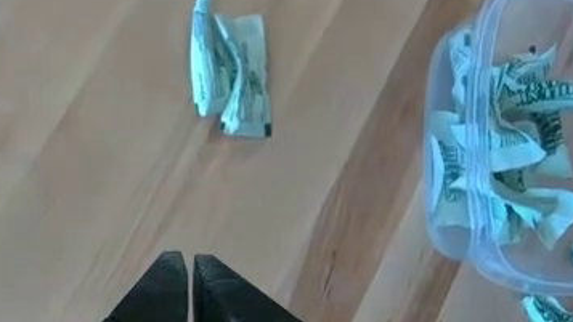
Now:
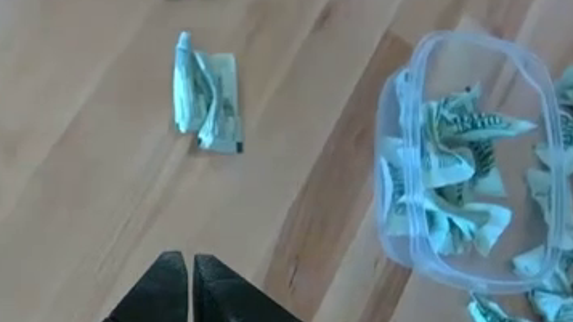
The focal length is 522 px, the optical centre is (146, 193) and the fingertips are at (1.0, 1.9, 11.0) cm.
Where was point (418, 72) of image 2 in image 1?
[480, 34]
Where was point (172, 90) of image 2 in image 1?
[188, 63]
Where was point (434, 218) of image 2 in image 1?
[489, 205]
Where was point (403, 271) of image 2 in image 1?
[451, 265]
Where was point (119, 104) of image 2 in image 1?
[125, 83]
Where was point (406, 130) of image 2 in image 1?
[461, 103]
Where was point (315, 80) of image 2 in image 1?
[355, 45]
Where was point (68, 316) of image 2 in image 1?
[82, 321]
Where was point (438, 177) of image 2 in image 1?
[500, 159]
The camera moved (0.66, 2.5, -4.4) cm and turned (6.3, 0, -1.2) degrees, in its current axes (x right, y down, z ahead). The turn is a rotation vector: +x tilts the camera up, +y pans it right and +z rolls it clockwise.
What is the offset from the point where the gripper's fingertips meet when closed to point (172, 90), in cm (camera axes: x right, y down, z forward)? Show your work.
Match in image 1: (188, 63)
Lens distortion: small
Corrected for the turn = (188, 63) rotated by (-6.3, 0, 1.2) degrees = (189, 123)
Disparity in y = 123 - 90 = 33 px
Pixels from centre = 123 - 193 = -70 px
Depth = (focal length * move down - pixels from centre * move ahead) / disparity = (522 * 2.5 - (-70) * (-4.4)) / 33 = (1305 - 308) / 33 = 997 / 33 = 30.2 cm
Right of the camera = (x - centre x) * depth / focal length = (172 - 146) * 30.2 / 522 = 1.5 cm
Down from the camera = (y - centre y) * depth / focal length = (90 - 193) * 30.2 / 522 = -6.0 cm
Offset = (right, down, depth) - fingertips = (1.5, -6.0, 30.2) - (1.0, 1.9, 11.0) = (0.5, -7.9, 19.2) cm
Would closing now pinch that exact spot? no
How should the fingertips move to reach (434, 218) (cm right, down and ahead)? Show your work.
Match in image 1: (489, 205)
Lens distortion: small
Corrected for the turn = (489, 205) rotated by (-6.3, 0, 1.2) degrees = (491, 270)
Disparity in x = 491 - 434 = 57 px
Pixels from centre = 491 - 146 = 345 px
Depth = (focal length * move right - pixels from centre * move ahead) / disparity = (522 * 0.66 - 345 * (-4.4)) / 57 = (344.52 - (-1518)) / 57 = 1862.52 / 57 = 32.7 cm
Right of the camera = (x - centre x) * depth / focal length = (434 - 146) * 32.7 / 522 = 18.0 cm
Down from the camera = (y - centre y) * depth / focal length = (218 - 193) * 32.7 / 522 = 1.6 cm
Offset = (right, down, depth) - fingertips = (18.0, 1.6, 32.7) - (1.0, 1.9, 11.0) = (17.0, -0.3, 21.7) cm
Would closing now pinch that exact spot? no
